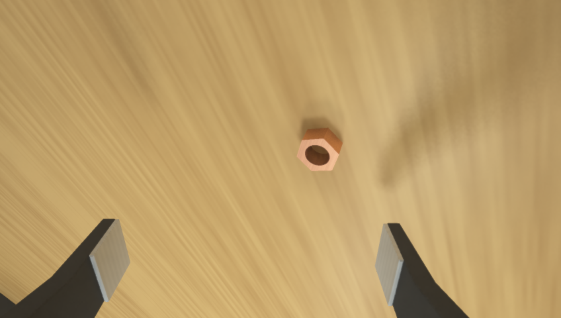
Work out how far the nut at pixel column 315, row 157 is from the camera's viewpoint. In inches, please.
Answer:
5.6in.
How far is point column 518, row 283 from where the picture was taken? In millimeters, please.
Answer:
153mm.
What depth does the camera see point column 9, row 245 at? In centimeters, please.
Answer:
37.8cm.
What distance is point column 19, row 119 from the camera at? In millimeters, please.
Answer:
210mm.
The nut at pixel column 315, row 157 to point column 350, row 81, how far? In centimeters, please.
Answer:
3.7cm.
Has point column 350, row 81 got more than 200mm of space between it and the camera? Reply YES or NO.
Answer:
NO.
